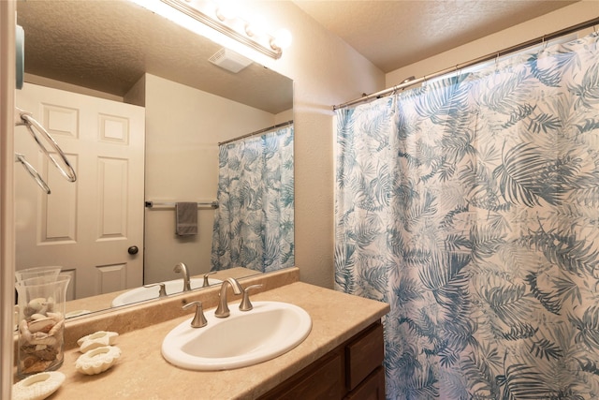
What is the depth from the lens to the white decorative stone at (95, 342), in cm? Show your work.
Opposite edges: (78, 345), (118, 334)
Physical size parallel to the image plane ≈ 11.8 cm
Size in pixels = √((118 − 78)² + (345 − 334)²) = 41 px
Focal length ≈ 260 px
Distance = focal length × physical size / size in pixels = 260 × 11.8 / 41 = 74.8 cm
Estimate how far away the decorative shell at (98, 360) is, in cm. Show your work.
Opposite edges: (75, 368), (121, 353)
Physical size parallel to the image plane ≈ 11.8 cm
Size in pixels = √((121 − 75)² + (368 − 353)²) = 48 px
Distance = focal length × physical size / size in pixels = 260 × 11.8 / 48 = 63.9 cm
